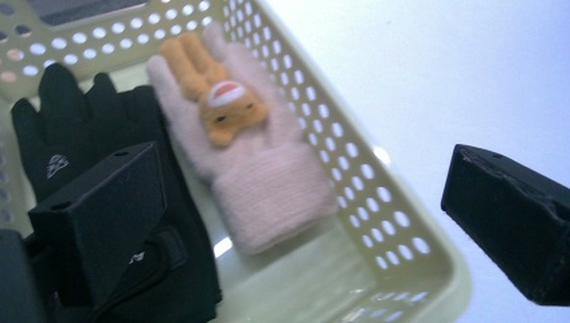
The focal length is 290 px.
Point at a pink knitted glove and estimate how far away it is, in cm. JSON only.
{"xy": [264, 175], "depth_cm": 18.0}
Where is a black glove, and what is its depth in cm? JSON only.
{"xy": [84, 125], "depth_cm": 19.4}
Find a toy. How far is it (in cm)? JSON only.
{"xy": [231, 109], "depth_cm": 18.1}
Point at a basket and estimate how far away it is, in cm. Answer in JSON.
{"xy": [373, 268], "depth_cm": 19.4}
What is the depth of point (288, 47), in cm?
18.8
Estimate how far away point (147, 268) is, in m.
0.161
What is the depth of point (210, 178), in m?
0.185
